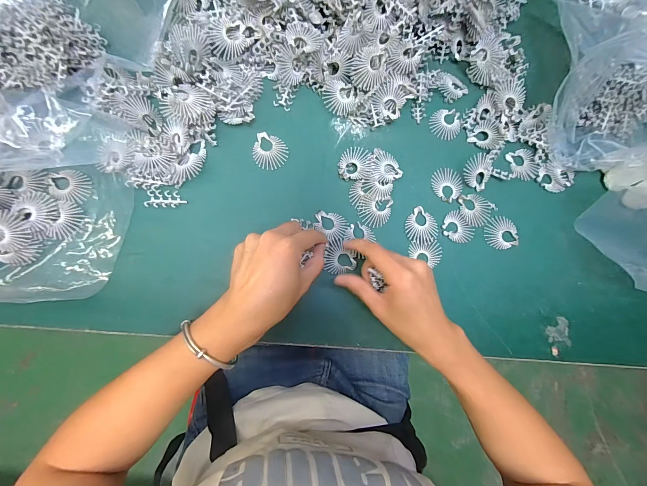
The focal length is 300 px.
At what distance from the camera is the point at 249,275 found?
26.1cm

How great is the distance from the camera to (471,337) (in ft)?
1.158

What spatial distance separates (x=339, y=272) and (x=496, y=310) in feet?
0.646

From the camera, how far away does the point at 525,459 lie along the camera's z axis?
0.964 ft

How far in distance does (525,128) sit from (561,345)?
0.273 m

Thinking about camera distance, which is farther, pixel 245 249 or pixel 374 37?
pixel 374 37

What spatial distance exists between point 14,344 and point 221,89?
4.106ft

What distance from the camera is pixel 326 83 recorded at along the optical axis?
36.2cm

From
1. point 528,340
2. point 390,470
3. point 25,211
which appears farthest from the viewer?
point 528,340

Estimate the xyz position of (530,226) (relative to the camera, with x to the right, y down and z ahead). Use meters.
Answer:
(0.259, -0.021, 0.377)

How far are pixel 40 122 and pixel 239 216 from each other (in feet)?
0.680

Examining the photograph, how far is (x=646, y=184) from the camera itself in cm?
39.1

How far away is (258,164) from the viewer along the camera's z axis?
0.355 meters

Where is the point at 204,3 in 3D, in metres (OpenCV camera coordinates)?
(-0.145, -0.291, 0.366)

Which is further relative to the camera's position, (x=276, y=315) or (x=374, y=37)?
(x=374, y=37)

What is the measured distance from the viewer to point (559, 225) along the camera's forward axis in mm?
379

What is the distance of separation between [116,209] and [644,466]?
190.9 cm

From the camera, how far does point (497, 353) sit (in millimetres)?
354

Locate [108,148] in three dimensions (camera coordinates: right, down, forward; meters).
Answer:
(-0.235, -0.103, 0.329)

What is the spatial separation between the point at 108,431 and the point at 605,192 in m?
0.612

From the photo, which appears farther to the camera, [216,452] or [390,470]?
[216,452]

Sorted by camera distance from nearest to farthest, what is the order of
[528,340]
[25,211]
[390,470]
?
[390,470] < [25,211] < [528,340]

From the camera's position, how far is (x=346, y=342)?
0.342 m
